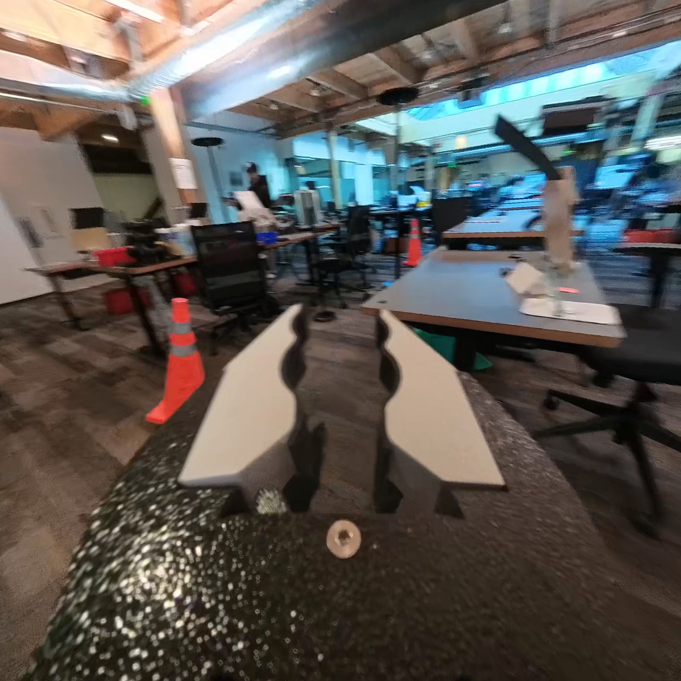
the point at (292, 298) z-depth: 3.66 metres
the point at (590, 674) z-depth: 0.04 metres
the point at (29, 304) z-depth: 4.63 metres
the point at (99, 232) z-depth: 3.23 metres
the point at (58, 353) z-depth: 2.73 metres
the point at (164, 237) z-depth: 2.29 metres
